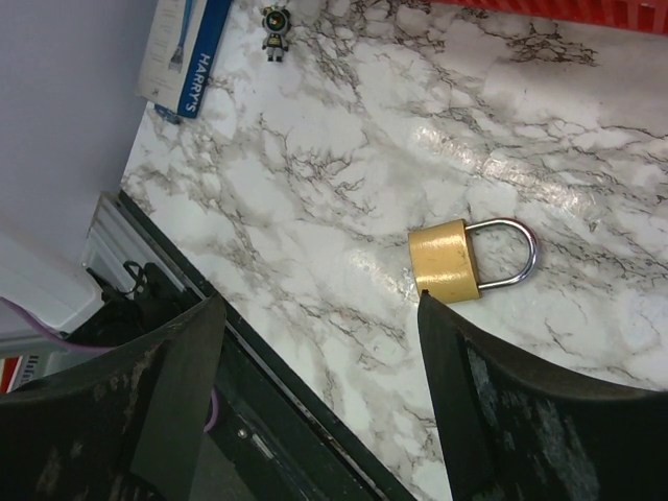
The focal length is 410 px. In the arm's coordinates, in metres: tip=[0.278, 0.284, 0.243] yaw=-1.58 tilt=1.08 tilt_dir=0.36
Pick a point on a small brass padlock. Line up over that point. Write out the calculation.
Small brass padlock: at (442, 249)
Where the gripper would land: (483, 296)
Gap right in the image ~ -0.029 m
Gap up in the image ~ 0.038 m
Image right, in the arm's axes = (cos(yaw), sin(yaw)) = (cos(-1.58), sin(-1.58)) = (-0.009, -1.000)
Image up, in the arm's axes = (-sin(yaw), cos(yaw)) = (1.000, -0.009)
Move = gap right * image right + gap up * image up = -0.029 * (-0.009, -1.000) + 0.038 * (1.000, -0.009) = (0.038, 0.029) m
Goal = tip + move = (0.278, 0.284) + (0.038, 0.029) = (0.316, 0.313) m
Length of the move = sqrt(0.038**2 + 0.029**2) = 0.048 m
Lined up already (within 0.02 m)? 0.048 >= 0.02, so no
